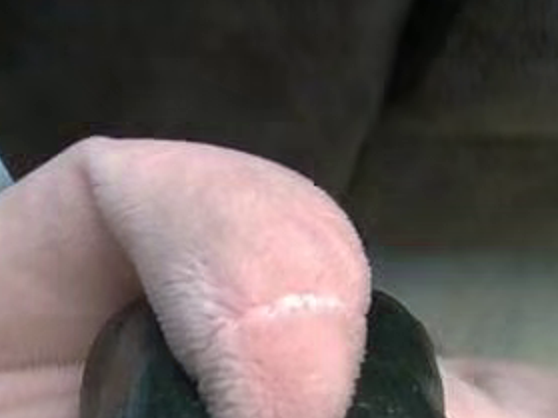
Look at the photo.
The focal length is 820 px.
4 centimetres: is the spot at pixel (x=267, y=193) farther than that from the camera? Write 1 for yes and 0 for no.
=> 1
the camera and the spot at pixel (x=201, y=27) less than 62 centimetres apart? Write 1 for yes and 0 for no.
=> 1
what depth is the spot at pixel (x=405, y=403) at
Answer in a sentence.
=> I'd estimate 6.3 centimetres.
